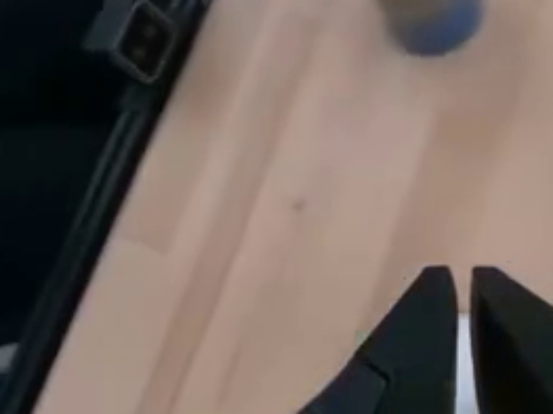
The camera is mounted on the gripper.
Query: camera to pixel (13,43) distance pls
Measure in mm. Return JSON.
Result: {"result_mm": 572}
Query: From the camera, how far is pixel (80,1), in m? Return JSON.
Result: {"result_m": 0.552}
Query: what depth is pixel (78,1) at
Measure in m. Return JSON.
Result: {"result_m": 0.552}
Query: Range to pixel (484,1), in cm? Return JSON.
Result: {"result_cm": 42.2}
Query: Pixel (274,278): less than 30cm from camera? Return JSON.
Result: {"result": false}
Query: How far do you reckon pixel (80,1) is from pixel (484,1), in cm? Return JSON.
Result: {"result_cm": 31.0}
